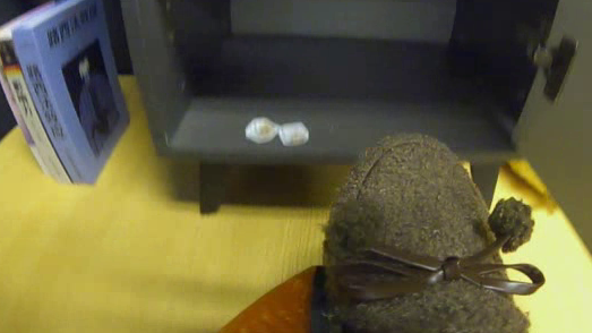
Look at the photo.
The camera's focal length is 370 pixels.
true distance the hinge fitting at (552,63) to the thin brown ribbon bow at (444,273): 24.8cm
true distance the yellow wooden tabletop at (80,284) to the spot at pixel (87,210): 12.4cm
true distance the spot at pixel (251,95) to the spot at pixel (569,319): 43.8cm
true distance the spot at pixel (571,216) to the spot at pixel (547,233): 16.8cm
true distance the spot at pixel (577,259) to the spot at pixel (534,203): 11.0cm
